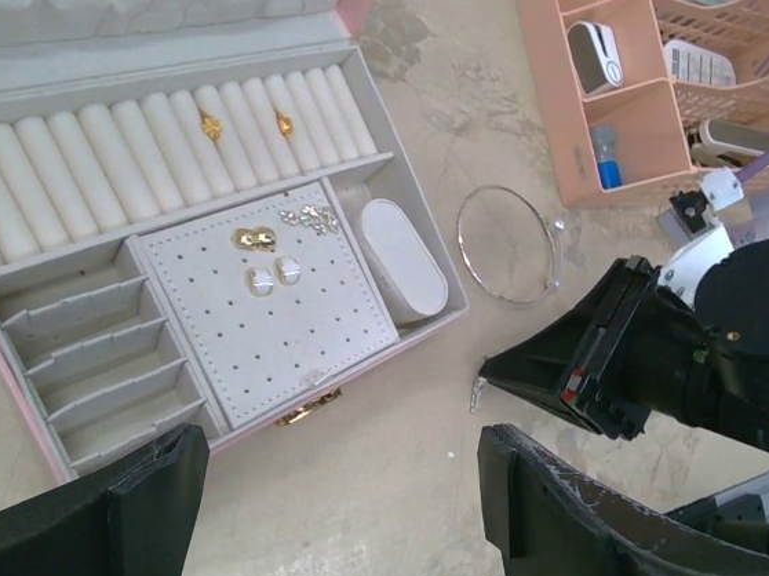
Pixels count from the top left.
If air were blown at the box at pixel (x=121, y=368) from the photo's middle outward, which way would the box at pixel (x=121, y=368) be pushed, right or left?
left

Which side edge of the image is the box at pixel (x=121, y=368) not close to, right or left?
right

